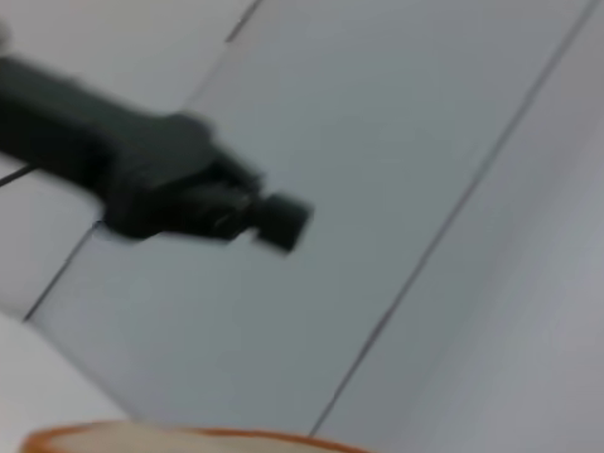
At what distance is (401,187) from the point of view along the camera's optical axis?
0.75m

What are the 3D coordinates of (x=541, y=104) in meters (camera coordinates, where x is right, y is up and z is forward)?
(0.223, 0.114, 0.705)

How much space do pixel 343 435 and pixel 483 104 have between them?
341 mm

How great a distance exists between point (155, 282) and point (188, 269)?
0.04m

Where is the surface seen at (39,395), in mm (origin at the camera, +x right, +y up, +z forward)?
(-245, -159, 733)

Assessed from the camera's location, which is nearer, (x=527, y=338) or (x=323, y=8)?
(x=527, y=338)

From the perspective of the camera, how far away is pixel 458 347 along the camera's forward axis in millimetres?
663

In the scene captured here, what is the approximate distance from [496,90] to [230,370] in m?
0.38

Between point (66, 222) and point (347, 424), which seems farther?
point (66, 222)

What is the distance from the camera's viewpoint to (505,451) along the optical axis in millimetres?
614

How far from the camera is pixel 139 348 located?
0.84 metres

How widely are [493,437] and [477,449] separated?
17 mm

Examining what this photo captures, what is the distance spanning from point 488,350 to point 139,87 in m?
0.51

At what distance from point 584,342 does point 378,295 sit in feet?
0.63

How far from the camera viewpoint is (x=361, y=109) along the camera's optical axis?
2.647ft

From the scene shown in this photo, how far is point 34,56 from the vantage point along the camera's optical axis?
82.4 cm

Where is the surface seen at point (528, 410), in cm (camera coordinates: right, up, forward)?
(18.6, -15.1, 61.5)

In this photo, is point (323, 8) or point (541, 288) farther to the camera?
point (323, 8)

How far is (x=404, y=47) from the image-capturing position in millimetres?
806

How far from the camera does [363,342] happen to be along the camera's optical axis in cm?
71.2

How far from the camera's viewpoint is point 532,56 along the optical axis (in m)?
0.73
